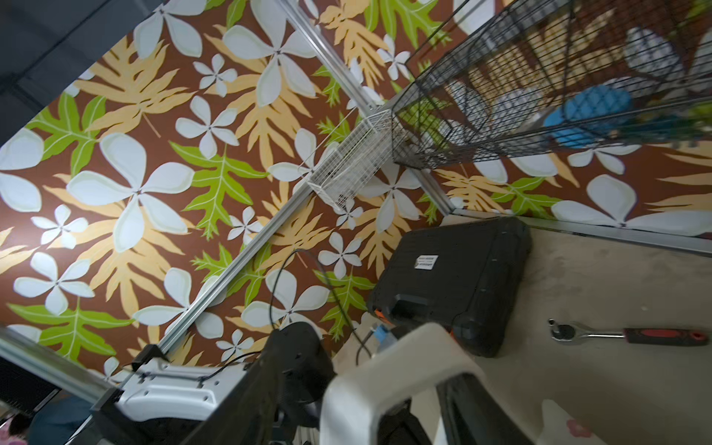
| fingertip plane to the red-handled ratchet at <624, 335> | 176 mm |
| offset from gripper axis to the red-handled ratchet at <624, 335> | 360 mm to the right, 188 mm down |
